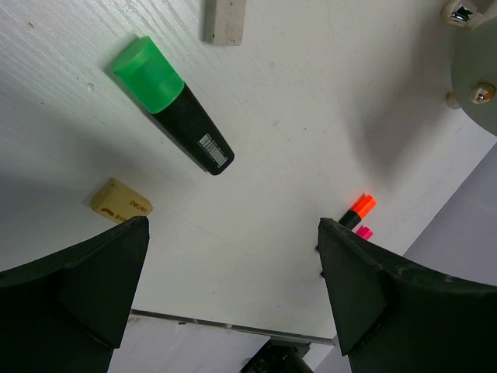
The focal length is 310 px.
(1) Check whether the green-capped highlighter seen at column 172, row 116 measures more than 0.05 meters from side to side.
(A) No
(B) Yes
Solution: A
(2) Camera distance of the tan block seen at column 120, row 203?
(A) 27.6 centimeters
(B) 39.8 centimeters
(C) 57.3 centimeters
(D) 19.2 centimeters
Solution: D
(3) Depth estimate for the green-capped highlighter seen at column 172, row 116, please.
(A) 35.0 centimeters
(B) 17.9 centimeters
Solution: B
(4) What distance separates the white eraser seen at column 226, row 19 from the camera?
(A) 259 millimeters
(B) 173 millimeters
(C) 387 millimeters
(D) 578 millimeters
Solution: B
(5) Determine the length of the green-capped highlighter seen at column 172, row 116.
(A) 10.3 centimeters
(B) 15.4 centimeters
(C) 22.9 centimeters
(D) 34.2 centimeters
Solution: A
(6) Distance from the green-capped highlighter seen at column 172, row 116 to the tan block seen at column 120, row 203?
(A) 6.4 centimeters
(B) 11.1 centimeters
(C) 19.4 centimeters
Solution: A
